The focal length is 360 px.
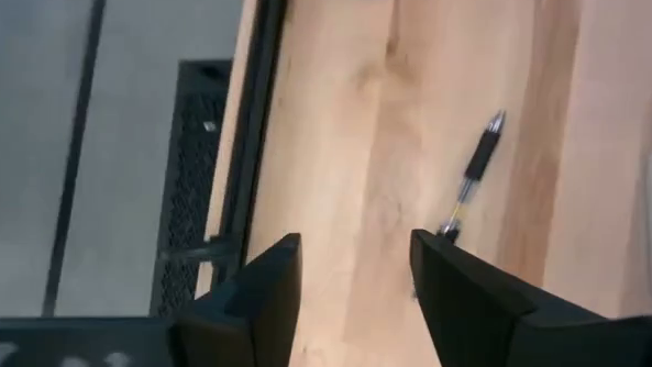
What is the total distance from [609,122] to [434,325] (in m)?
0.233

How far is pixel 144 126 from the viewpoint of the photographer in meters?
1.521

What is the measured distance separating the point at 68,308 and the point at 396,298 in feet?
6.151

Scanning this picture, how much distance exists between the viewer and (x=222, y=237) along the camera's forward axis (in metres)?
0.302

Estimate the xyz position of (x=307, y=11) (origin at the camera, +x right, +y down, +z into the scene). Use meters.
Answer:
(-0.017, -0.154, 0.317)

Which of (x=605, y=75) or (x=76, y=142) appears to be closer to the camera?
(x=605, y=75)

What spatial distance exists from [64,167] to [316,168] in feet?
6.059

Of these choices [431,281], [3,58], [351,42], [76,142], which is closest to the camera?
[431,281]

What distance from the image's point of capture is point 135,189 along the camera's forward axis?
4.972 feet

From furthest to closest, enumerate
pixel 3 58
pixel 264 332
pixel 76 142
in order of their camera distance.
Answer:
1. pixel 3 58
2. pixel 76 142
3. pixel 264 332

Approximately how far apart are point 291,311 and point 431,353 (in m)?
0.215

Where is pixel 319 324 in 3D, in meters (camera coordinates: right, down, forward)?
(-0.006, 0.115, 0.290)

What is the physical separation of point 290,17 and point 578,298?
314 millimetres

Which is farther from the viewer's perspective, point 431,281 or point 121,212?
point 121,212

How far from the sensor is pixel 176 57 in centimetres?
148.6

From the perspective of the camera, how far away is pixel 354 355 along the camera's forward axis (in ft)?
0.913

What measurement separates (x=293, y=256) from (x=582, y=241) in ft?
0.768

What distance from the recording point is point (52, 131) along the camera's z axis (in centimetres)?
170.8

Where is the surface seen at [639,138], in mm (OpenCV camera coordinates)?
(203, -29, 232)

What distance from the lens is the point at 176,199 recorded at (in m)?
0.665

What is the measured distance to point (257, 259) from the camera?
0.085 metres

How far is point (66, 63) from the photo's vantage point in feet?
5.594

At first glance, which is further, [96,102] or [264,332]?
[96,102]
